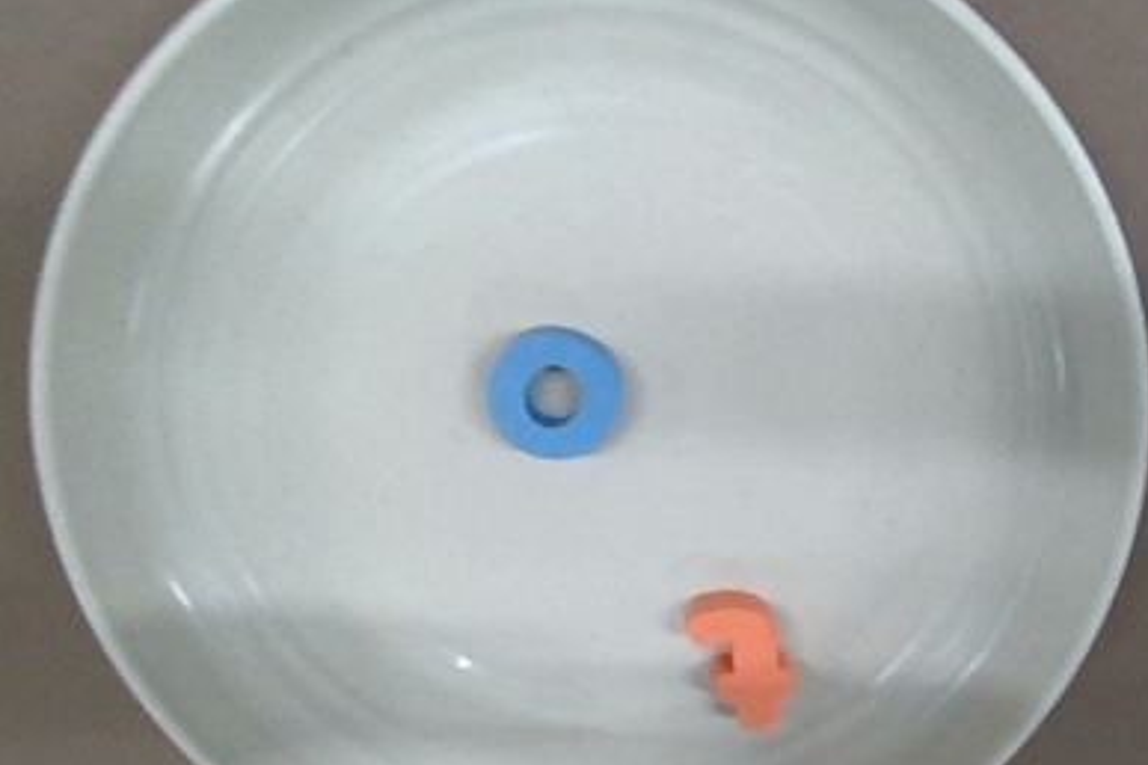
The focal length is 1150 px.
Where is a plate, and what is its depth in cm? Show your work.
Location: (651, 114)
Endpoints: (34, 392), (1146, 392)
Span in the image = 1146 - 34 = 1112 px
True span ~ 19.5 cm
Distance = focal length * true span / span in the image = 1150 * 19.5 / 1112 = 20.2 cm
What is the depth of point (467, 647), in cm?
23.9
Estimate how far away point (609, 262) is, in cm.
21.4
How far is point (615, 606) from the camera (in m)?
0.24
